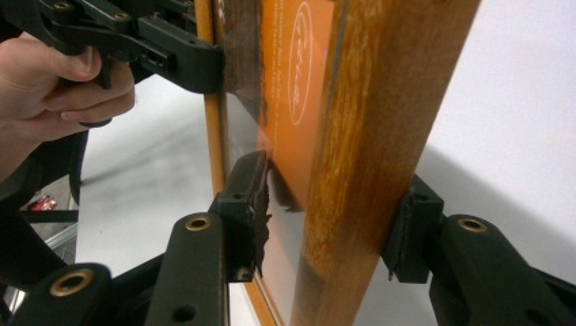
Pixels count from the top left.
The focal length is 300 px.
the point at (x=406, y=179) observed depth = 67 mm
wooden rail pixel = (x=367, y=170)
